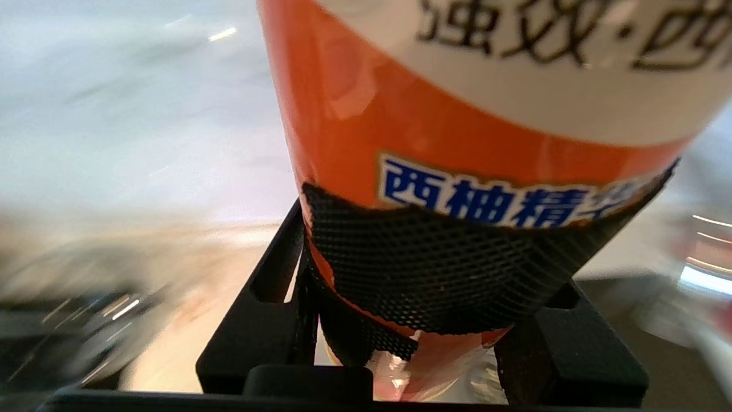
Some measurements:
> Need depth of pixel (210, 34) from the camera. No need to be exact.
Approx. 31 cm
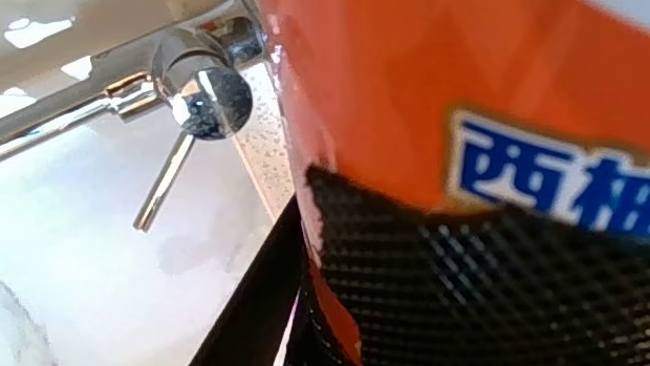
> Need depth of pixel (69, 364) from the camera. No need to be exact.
Approx. 62 cm
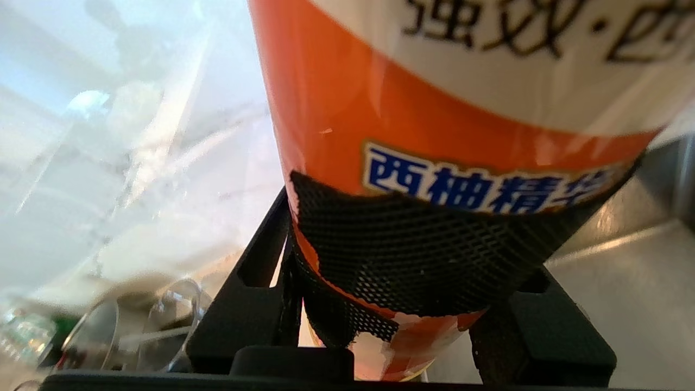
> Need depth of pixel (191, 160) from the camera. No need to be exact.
Approx. 53 cm
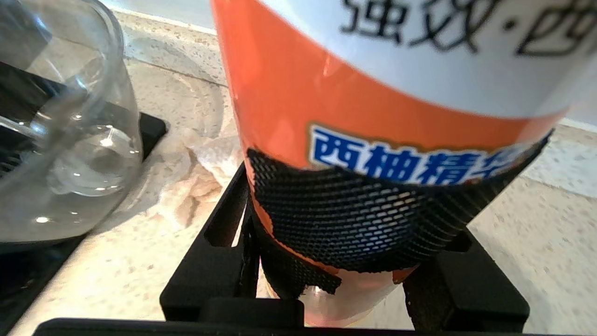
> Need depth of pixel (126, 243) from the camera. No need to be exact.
Approx. 20 cm
